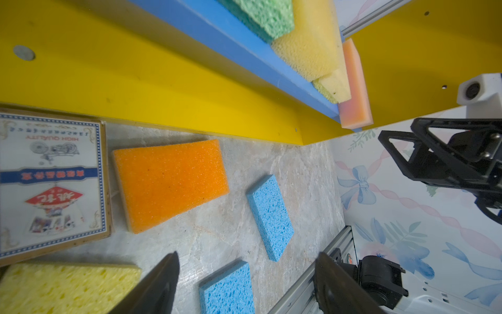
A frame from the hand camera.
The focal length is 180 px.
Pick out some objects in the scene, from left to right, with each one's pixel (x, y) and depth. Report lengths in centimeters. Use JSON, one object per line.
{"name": "yellow blue shelf", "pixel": [57, 55], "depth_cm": 13.5}
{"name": "orange sponge", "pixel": [158, 184], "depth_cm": 17.0}
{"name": "blue sponge", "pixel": [230, 291], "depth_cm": 21.9}
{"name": "blue sponge", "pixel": [265, 200], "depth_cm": 30.0}
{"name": "green sponge", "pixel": [270, 20], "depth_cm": 9.7}
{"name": "yellow sponge", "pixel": [311, 49], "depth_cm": 12.2}
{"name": "yellow sponge", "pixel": [336, 83], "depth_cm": 17.0}
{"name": "pink sponge", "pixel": [355, 113], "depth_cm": 22.5}

